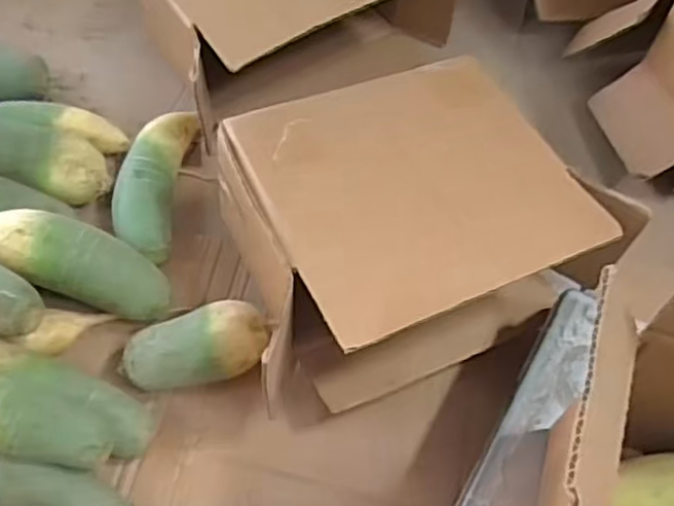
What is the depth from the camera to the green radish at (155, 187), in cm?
74.7
